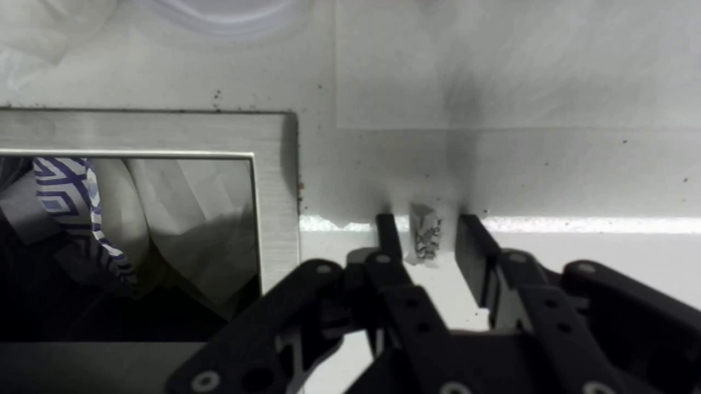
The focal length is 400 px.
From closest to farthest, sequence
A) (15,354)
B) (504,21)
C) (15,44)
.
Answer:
(15,44) < (504,21) < (15,354)

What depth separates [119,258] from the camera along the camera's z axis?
0.33m

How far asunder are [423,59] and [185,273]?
0.32 meters

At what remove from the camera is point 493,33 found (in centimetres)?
14.6

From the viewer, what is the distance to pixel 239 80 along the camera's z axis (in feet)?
0.50

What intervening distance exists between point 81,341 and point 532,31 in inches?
13.01

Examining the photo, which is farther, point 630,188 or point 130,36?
point 630,188

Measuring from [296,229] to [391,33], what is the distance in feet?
0.28

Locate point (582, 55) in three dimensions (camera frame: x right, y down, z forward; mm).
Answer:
(85, -53, 149)

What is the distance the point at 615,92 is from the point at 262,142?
13.7 centimetres

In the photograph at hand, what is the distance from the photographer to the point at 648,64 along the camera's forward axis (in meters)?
0.15

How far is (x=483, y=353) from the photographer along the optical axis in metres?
0.09

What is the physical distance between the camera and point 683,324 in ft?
0.31

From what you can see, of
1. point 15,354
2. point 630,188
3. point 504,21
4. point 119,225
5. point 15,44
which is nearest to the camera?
point 15,44

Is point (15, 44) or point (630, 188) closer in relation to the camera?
point (15, 44)

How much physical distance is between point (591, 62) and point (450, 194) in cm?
7.1

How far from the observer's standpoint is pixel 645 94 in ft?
0.51

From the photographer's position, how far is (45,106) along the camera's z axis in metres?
0.15

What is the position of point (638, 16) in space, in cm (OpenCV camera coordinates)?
(10.2, -6.5, 14.5)

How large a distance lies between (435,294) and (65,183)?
0.36 m

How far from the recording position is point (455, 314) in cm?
19.1

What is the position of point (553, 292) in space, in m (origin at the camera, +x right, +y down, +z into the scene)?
(0.051, 0.024, 0.101)

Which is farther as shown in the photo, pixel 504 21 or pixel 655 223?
pixel 655 223
